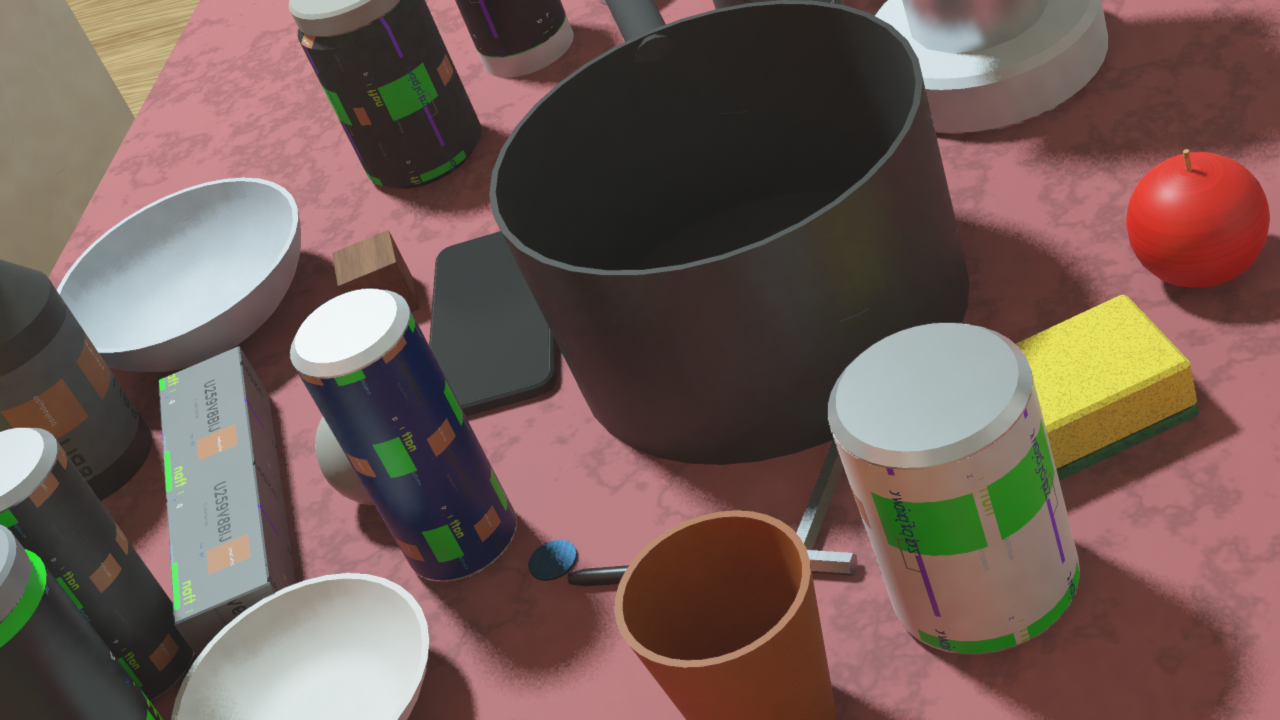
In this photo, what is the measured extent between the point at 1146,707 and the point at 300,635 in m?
0.361

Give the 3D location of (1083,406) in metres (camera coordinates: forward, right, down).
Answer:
(0.743, 0.177, 0.019)

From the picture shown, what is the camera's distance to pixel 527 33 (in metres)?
1.134

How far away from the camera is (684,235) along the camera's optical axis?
964 millimetres

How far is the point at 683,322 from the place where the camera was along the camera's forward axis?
773 mm

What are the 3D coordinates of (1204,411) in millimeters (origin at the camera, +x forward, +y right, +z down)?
(763, 232, 21)

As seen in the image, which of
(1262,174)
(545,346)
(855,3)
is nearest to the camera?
(1262,174)

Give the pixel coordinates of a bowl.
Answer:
(186,275)

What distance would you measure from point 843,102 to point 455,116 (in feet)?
0.874

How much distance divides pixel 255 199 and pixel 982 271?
1.417 ft

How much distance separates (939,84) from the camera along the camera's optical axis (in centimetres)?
94.1

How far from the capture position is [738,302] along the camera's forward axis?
30.07 inches

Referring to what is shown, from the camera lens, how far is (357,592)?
80.6cm

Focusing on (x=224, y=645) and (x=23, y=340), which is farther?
(x=23, y=340)

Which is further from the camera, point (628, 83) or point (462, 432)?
point (628, 83)

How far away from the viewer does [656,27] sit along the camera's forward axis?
90.8 cm

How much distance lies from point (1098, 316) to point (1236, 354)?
2.38 inches

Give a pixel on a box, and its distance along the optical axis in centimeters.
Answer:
[221, 495], 87.0 centimeters

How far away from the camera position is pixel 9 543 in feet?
2.331
